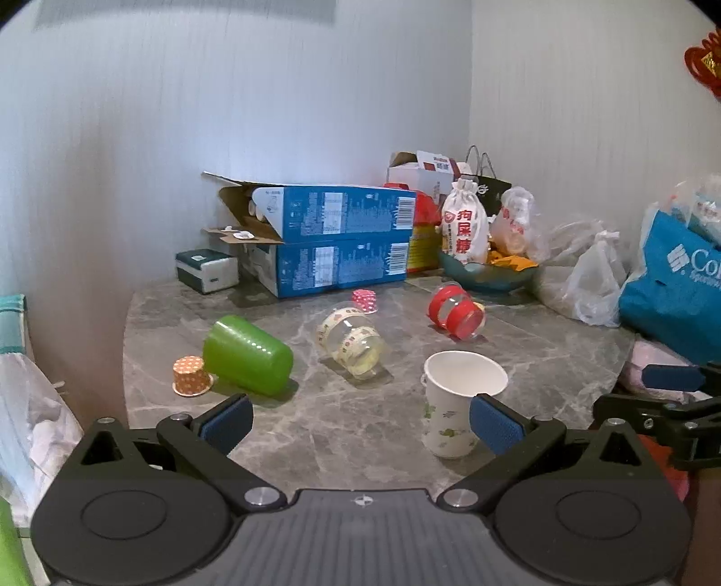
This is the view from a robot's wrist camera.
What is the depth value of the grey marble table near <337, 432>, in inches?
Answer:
11.9in.
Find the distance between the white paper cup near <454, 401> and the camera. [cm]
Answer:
24.2cm.
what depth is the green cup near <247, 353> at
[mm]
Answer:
324mm.
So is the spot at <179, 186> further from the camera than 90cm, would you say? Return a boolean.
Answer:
False
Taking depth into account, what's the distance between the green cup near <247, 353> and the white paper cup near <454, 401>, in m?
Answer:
0.204m.
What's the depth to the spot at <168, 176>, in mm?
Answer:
598mm.
